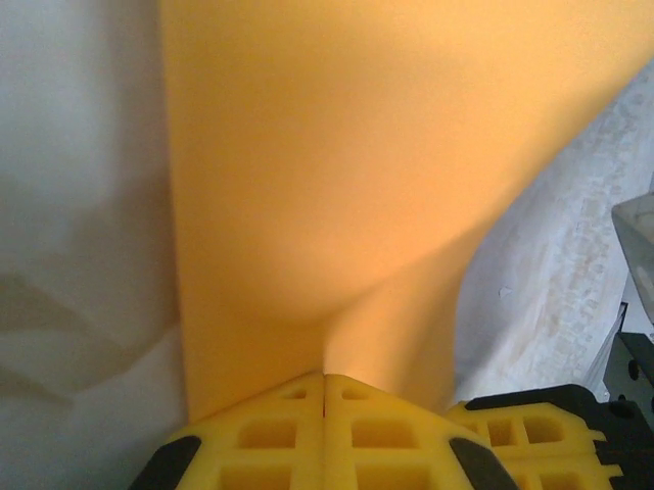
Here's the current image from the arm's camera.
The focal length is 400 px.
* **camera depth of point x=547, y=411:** 123mm
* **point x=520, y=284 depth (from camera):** 192mm
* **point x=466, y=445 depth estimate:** 62mm
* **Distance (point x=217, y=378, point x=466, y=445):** 43mm
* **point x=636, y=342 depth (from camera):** 134mm
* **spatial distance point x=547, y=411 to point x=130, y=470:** 117mm
